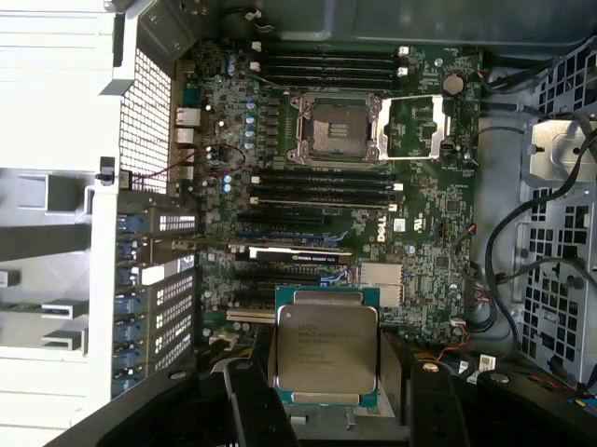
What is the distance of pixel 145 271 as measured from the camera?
28.5 cm

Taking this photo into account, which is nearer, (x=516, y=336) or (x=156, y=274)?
(x=156, y=274)

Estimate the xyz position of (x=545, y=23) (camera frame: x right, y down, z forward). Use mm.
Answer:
(225, -187, 334)

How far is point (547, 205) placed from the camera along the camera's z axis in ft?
1.183

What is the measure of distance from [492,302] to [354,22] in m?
0.309

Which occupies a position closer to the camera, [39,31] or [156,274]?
[156,274]

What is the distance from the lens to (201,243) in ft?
1.175

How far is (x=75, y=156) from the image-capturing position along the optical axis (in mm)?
420

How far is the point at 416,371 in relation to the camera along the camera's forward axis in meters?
0.107

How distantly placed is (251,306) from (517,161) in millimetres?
326

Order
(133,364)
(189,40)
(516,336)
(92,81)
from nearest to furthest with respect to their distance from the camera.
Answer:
1. (133,364)
2. (189,40)
3. (516,336)
4. (92,81)

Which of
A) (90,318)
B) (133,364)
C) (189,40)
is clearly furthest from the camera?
(189,40)

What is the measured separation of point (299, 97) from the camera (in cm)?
38.3

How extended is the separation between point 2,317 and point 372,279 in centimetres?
42.6

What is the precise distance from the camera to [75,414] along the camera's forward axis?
16.99 inches

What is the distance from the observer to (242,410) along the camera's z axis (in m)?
0.086

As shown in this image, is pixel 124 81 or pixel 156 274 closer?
pixel 124 81

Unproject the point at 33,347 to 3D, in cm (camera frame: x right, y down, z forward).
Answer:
(-31.1, 14.0, 42.5)

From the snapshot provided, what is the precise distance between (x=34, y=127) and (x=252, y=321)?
1.106ft

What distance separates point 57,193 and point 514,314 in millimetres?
509

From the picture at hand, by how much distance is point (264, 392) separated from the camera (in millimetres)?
95

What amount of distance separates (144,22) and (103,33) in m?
0.029

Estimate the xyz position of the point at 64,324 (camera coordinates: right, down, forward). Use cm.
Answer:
(-26.9, 11.1, 41.8)
